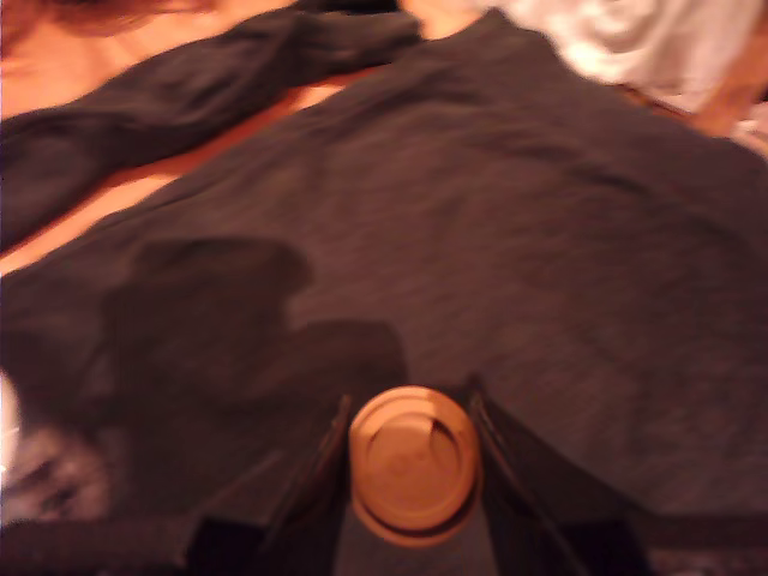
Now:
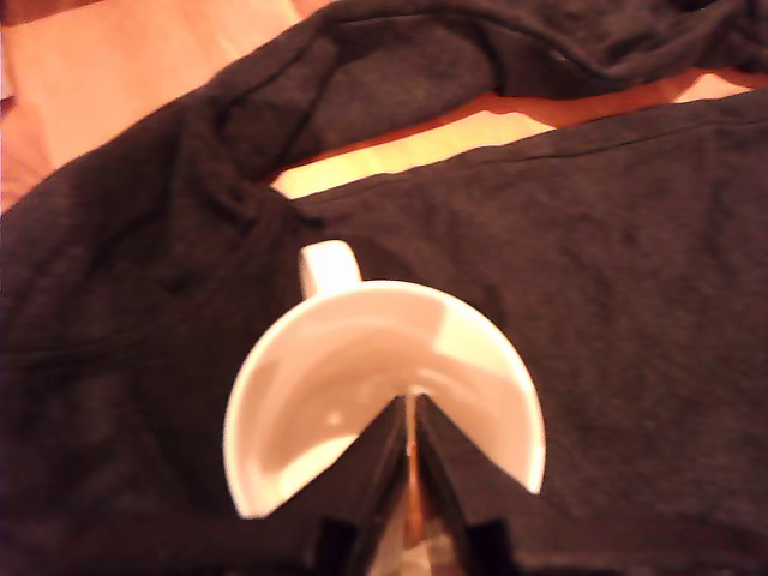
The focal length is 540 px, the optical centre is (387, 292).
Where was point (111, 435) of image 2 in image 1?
out of view
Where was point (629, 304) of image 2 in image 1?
[250, 296]
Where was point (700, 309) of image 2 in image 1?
[313, 277]
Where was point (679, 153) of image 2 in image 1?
[283, 159]
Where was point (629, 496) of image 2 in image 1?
[258, 454]
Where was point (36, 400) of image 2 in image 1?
out of view
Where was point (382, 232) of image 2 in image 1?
[18, 319]
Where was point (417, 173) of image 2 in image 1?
[47, 259]
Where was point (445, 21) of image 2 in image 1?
[42, 130]
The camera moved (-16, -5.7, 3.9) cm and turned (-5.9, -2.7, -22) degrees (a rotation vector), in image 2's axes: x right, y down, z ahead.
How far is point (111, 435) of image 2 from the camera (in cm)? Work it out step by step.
In image 1: out of view, so can't triangulate
Depth by eye ≈ 19.0 cm
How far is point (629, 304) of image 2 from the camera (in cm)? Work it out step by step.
In image 1: (250, 296)
Lens distortion: small
With the camera's turn undone = (250, 296) rotated by (5.9, 2.7, 22) degrees = (294, 195)
Parallax in x = 294 − 629 = -335 px
Pixels from centre = 294 − 387 = -93 px
Depth = (focal length × move right − pixels from centre × move ahead) / parallax = (540 × (-16) − (-93) × 3.9) / (-335) = (-8640 − (-362.7)) / (-335) = -8277.3 / (-335) = 24.7 cm
